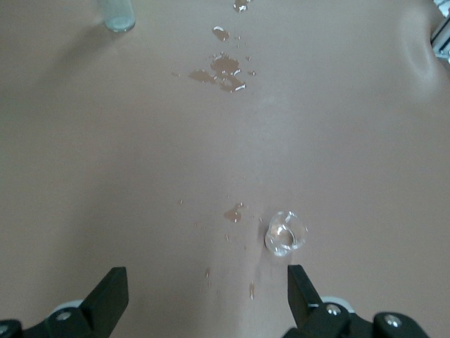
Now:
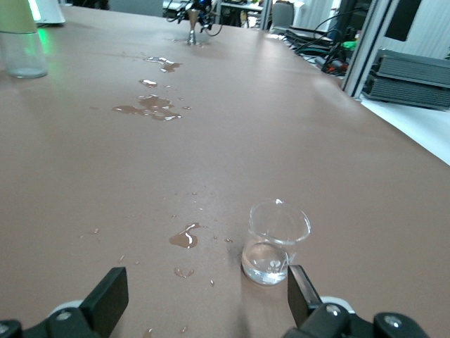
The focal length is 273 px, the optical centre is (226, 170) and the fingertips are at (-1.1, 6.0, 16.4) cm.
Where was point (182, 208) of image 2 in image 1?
[234, 189]
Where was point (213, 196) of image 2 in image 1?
[257, 181]
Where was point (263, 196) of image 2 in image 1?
[297, 184]
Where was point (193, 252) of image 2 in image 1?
[237, 225]
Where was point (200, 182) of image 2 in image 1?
[250, 166]
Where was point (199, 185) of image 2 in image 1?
[249, 169]
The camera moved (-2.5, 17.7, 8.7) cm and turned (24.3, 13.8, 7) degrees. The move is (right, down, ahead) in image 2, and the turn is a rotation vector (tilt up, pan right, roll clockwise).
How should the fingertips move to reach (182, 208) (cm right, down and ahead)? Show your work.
Match in image 1: (234, 189)
Lens distortion: small
With the camera's turn undone = (234, 189) rotated by (-24.3, -13.8, -7) degrees = (174, 322)
Parallax in y = 322 - 208 = 114 px
Pixels from centre = 322 - 170 = 152 px
Depth = (focal length * move down - pixels from centre * move ahead) / parallax = (273 * 17.7 - 152 * 8.7) / 114 = (4832.1 - 1322.4) / 114 = 3509.7 / 114 = 30.8 cm
Right of the camera = (x - centre x) * depth / focal length = (182 - 226) * 30.8 / 273 = -5.0 cm
Down from the camera = (y - centre y) * depth / focal length = (208 - 170) * 30.8 / 273 = 4.3 cm
From the fingertips = (right, down, depth) - fingertips = (-5.0, 4.3, 30.8) - (-1.1, 6.0, 16.4) = (-3.9, -1.7, 14.4) cm
Between the fingers? no
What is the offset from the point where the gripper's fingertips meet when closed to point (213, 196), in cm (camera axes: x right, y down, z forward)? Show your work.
Match in image 1: (257, 181)
Lens distortion: small
With the camera's turn undone = (257, 181) rotated by (-24.3, -13.8, -7) degrees = (199, 307)
Parallax in y = 307 - 196 = 111 px
Pixels from centre = 307 - 170 = 137 px
Depth = (focal length * move down - pixels from centre * move ahead) / parallax = (273 * 17.7 - 137 * 8.7) / 111 = (4832.1 - 1191.9) / 111 = 3640.2 / 111 = 32.8 cm
Right of the camera = (x - centre x) * depth / focal length = (213 - 226) * 32.8 / 273 = -1.6 cm
Down from the camera = (y - centre y) * depth / focal length = (196 - 170) * 32.8 / 273 = 3.1 cm
From the fingertips = (right, down, depth) - fingertips = (-1.6, 3.1, 32.8) - (-1.1, 6.0, 16.4) = (-0.5, -2.9, 16.4) cm
Between the fingers? no
